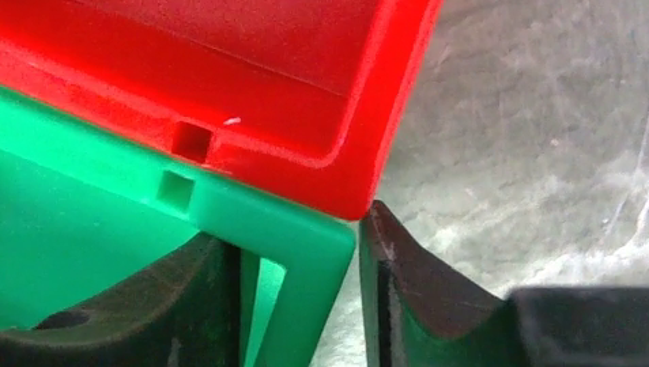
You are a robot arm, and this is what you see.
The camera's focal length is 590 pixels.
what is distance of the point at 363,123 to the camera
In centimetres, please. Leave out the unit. 11.2
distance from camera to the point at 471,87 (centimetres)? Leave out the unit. 17.3
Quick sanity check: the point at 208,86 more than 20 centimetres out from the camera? no
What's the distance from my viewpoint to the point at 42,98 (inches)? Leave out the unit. 4.6
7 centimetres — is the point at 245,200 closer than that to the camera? no
